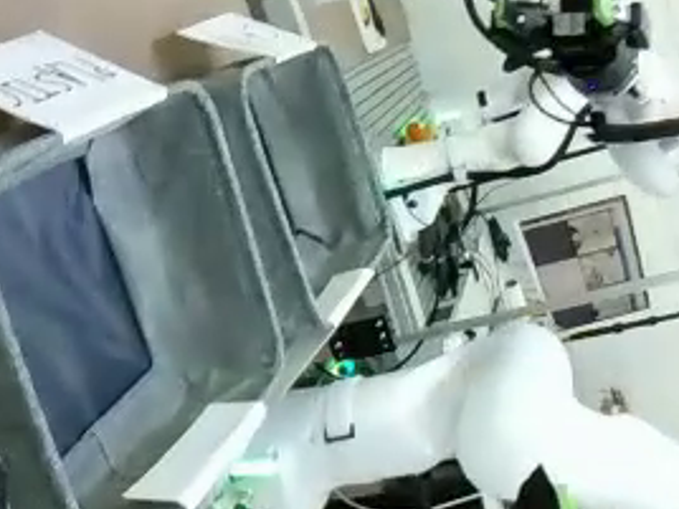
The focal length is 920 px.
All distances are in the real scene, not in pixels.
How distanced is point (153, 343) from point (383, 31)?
1.92 metres

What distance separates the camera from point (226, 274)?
2.140ft

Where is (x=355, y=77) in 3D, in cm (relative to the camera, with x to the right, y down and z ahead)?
(4.2, -39.4, 203.1)

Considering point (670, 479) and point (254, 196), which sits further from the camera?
point (670, 479)

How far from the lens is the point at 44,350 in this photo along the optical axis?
534 millimetres

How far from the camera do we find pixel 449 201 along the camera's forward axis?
240.7cm

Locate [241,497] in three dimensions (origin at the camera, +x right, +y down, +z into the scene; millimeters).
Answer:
(-99, 258, 948)

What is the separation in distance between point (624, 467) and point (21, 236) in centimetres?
58.2

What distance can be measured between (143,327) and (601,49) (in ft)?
1.61

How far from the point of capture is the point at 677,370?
3311 mm

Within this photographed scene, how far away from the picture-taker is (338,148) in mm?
958

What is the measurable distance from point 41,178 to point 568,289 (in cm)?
253.3

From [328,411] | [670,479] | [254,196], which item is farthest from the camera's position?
[328,411]

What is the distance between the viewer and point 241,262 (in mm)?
646

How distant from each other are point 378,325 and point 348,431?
3.654 ft

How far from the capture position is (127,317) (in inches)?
24.98

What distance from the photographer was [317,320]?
0.72m

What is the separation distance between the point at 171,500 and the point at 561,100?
62.7cm

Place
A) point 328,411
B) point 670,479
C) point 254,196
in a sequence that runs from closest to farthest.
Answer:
point 254,196, point 670,479, point 328,411

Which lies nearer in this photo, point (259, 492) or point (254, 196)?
point (254, 196)

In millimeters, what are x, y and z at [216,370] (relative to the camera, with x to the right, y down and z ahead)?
(-89, 85, 666)

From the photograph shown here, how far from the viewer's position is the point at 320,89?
3.092ft
